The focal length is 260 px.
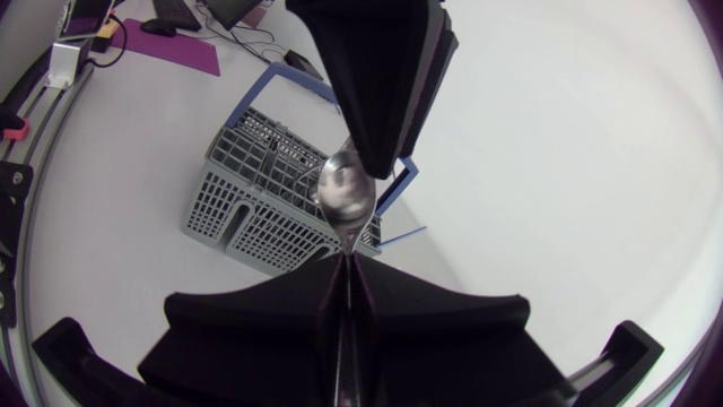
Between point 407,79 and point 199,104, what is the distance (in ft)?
1.63

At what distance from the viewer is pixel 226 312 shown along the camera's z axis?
0.118 feet

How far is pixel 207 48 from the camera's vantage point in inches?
24.86

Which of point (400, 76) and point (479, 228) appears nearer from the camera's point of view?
point (400, 76)

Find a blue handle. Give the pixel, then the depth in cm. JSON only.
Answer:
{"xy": [275, 70], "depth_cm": 22.4}

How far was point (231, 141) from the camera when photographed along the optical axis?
0.24m

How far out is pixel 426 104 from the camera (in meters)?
0.12

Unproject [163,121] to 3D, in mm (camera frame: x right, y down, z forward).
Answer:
(-317, -117, 338)

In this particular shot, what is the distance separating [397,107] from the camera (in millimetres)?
106

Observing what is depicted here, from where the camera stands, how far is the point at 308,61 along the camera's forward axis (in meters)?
1.17

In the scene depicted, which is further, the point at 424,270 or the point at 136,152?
the point at 424,270

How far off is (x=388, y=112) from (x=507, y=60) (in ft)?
2.72

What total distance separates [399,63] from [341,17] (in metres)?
0.03

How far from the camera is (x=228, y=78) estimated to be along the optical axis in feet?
1.97

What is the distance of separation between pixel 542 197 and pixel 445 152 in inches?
13.41

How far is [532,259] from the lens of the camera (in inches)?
22.54

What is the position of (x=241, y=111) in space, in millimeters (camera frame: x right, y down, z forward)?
(-115, -83, 244)

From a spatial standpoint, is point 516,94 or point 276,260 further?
point 516,94

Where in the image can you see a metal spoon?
[345, 196]
